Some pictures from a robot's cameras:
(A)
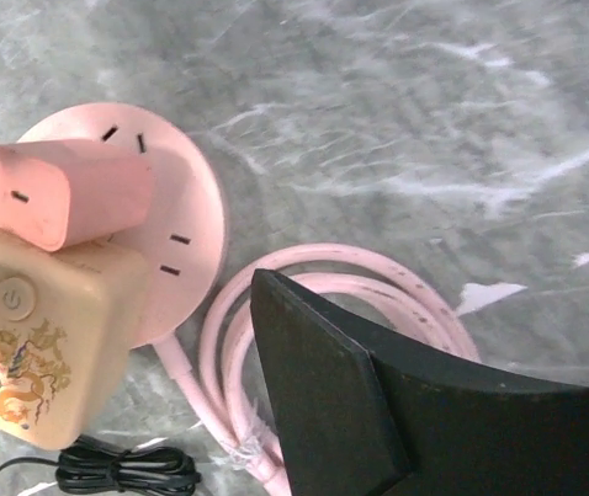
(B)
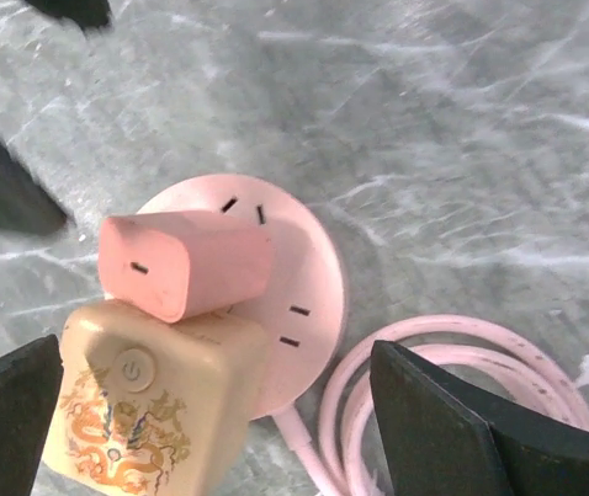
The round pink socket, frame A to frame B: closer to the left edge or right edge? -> Right edge
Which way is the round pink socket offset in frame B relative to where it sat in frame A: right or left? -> Right
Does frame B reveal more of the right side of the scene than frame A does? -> No
